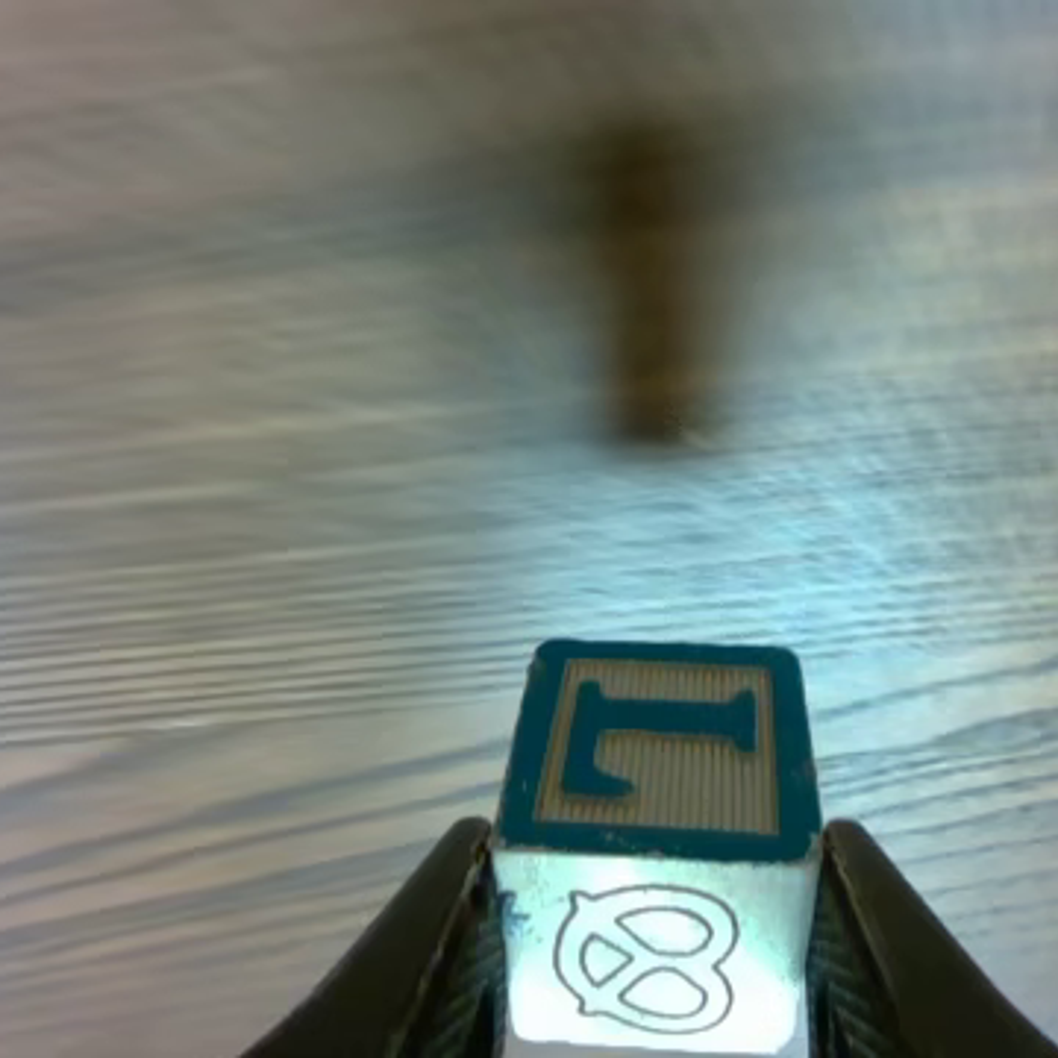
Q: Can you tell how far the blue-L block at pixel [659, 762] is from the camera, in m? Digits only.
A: 0.093
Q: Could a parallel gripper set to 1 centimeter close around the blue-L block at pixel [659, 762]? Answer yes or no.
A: no
